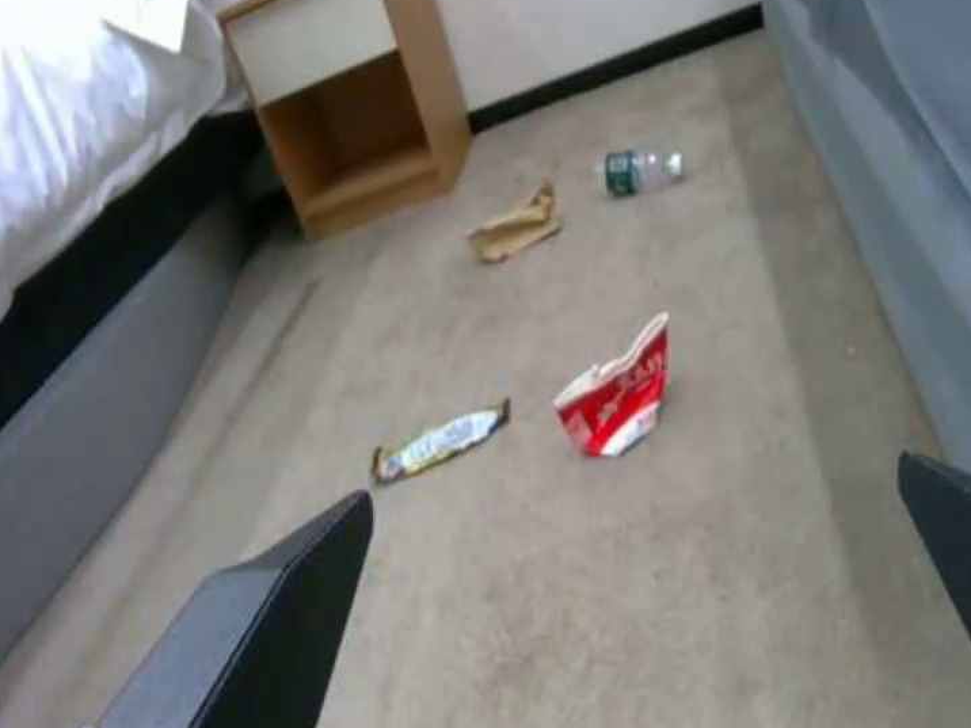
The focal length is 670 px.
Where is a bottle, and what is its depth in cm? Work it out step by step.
Position in the image: (632, 171)
Edge pixels: (602, 176), (682, 165)
Apparent span = √((682 − 602)² + (176 − 165)²) = 81 px
True span ≈ 15.4 cm
Distance = focal length × true span / apparent span = 670 × 15.4 / 81 = 127.4 cm
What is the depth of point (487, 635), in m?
0.699
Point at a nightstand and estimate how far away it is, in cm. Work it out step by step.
Position in the image: (338, 46)
Edge pixels: (258, 117), (447, 48)
Apparent span = √((447 − 258)² + (117 − 48)²) = 201 px
True span ≈ 47.7 cm
Distance = focal length × true span / apparent span = 670 × 47.7 / 201 = 159.0 cm
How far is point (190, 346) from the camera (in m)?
1.379
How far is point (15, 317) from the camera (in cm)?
100.2
